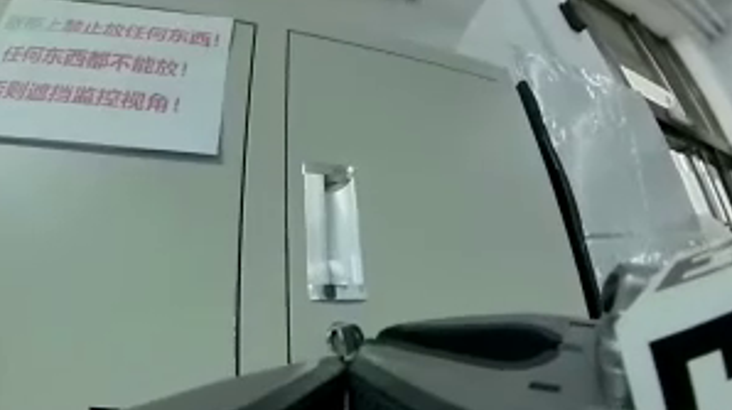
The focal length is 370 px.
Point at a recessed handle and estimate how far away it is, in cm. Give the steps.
Location: (330, 227)
Opposite edges: (330, 164), (336, 299)
Size in the image = √((336 − 330)² + (299 − 164)²) = 135 px
Physical size ≈ 10.5 cm
Depth = focal length × physical size ÷ size in the image = 370 × 10.5 ÷ 135 = 28.8 cm
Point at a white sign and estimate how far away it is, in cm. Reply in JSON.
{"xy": [89, 74], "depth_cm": 25.9}
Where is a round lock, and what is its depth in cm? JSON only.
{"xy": [340, 337], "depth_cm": 23.1}
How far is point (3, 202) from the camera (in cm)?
19.7
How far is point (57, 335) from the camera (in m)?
0.179
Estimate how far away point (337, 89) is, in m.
0.337
